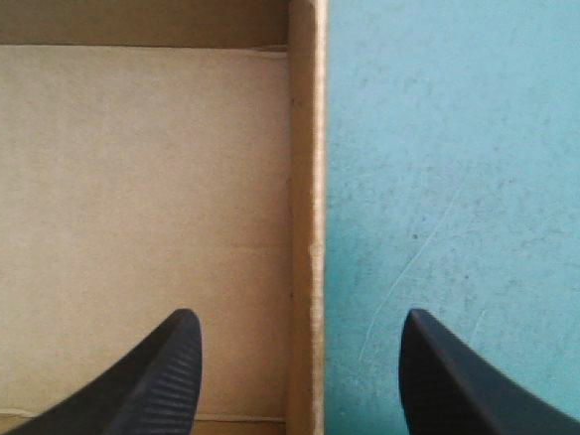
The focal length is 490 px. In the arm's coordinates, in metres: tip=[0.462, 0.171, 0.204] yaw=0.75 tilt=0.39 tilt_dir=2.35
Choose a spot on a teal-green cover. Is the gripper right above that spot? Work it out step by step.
Teal-green cover: pixel (469, 131)
Going straight down, the gripper lands at: (298, 344)
Gap right in the picture ~ 0.079 m
Gap up in the picture ~ 0.077 m
Picture right, in the arm's axes = (cos(yaw), sin(yaw)) = (cos(0.75), sin(0.75)) = (0.732, 0.682)
Picture up, in the arm's axes = (-sin(yaw), cos(yaw)) = (-0.682, 0.732)
Move = gap right * picture right + gap up * picture up = 0.079 * (0.732, 0.682) + 0.077 * (-0.682, 0.732) = (0.005, 0.110) m
Goal = tip + move = (0.462, 0.171) + (0.005, 0.110) = (0.467, 0.281) m
Distance to move = sqrt(0.005**2 + 0.110**2) = 0.110 m
Lined up (within 0.02 m)? 0.110 >= 0.02, so no
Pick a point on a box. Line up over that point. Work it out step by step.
Box: pixel (151, 139)
Going straight down, the gripper lands at: (298, 344)
Gap right in the picture ~ -0.070 m
Gap up in the picture ~ 0.070 m
Picture right, in the arm's axes = (cos(yaw), sin(yaw)) = (cos(0.75), sin(0.75)) = (0.732, 0.682)
Picture up, in the arm's axes = (-sin(yaw), cos(yaw)) = (-0.682, 0.732)
Move = gap right * picture right + gap up * picture up = -0.070 * (0.732, 0.682) + 0.070 * (-0.682, 0.732) = (-0.099, 0.003) m
Goal = tip + move = (0.462, 0.171) + (-0.099, 0.003) = (0.363, 0.174) m
Distance to move = sqrt((-0.099)**2 + 0.003**2) = 0.099 m
Lined up before the move (within 0.02 m)? 0.099 >= 0.02, so no
